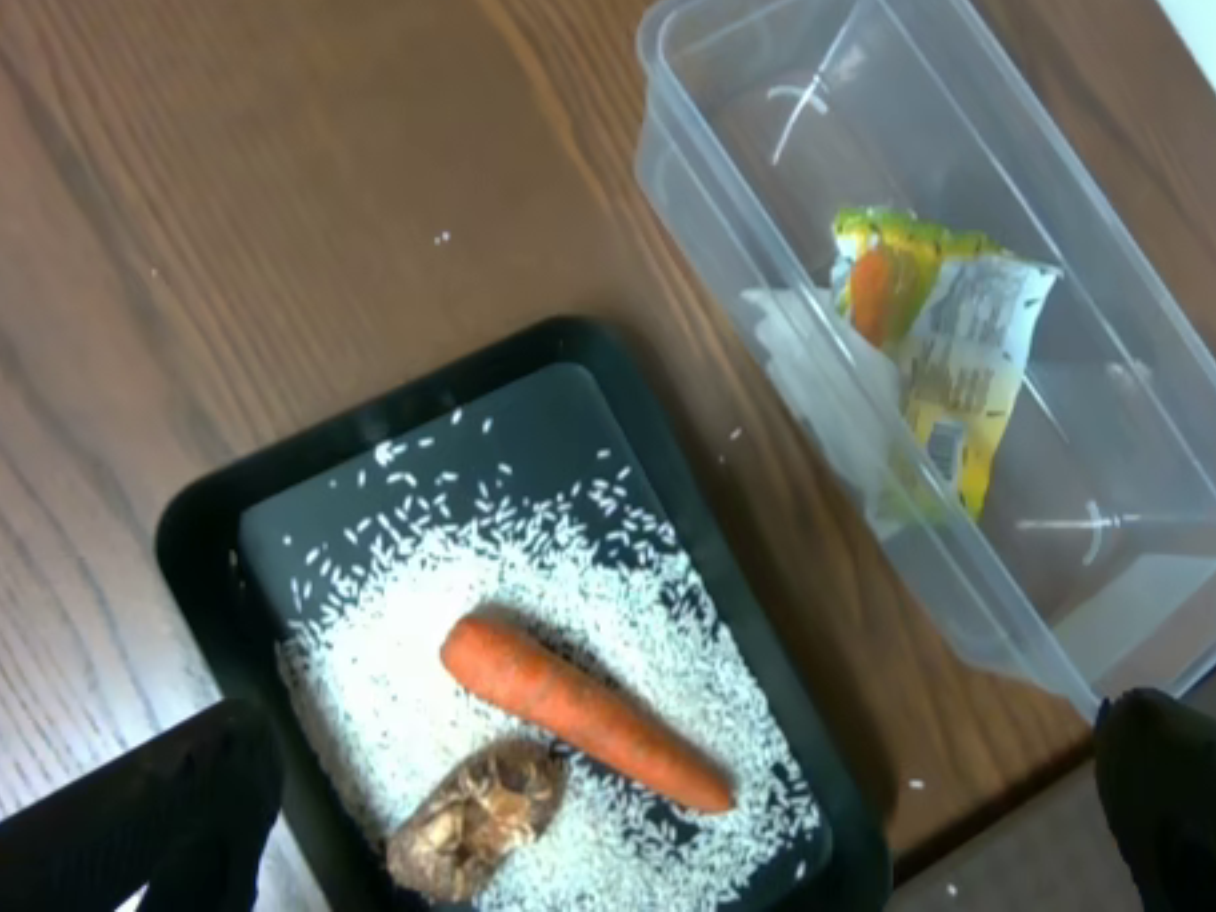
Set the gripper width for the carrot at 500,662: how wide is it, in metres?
approximately 0.024 m
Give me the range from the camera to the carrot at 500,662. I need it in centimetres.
approximately 33.1 cm
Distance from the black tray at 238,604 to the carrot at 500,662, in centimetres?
approximately 10.7 cm
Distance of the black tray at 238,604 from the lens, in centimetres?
approximately 33.8 cm
